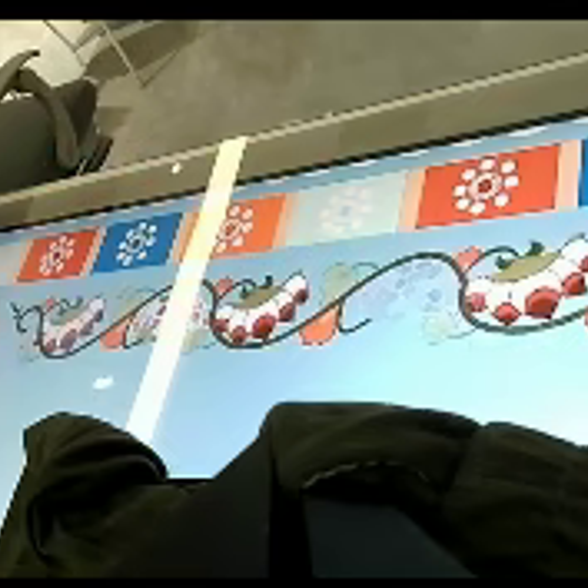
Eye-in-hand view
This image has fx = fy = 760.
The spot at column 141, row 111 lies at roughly two hundred seventy-four centimetres from the camera.
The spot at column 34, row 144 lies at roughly one hundred seventy-nine centimetres from the camera.
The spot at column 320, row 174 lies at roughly eighty-six centimetres from the camera.
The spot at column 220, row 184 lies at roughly ninety-four centimetres from the camera.
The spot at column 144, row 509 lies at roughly sixty-three centimetres from the camera.
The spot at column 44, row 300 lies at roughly ninety-nine centimetres from the camera.
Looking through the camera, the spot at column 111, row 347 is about eighty-seven centimetres away.
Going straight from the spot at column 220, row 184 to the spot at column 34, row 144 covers one hundred two centimetres.
